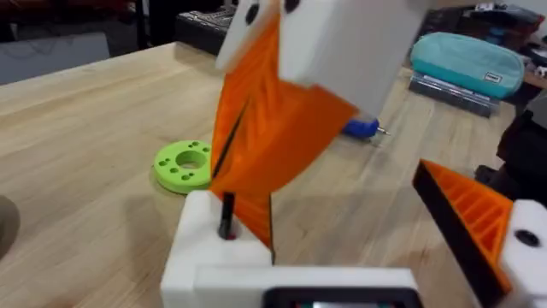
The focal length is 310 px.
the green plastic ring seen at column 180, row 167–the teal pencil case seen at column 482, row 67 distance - 69.9 centimetres
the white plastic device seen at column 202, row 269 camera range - 10.3 centimetres
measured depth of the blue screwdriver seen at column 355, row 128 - 52.1 centimetres
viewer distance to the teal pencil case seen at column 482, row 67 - 69.8 centimetres
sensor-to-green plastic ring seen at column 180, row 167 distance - 38.2 centimetres
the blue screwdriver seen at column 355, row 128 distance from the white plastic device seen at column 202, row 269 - 45.7 centimetres
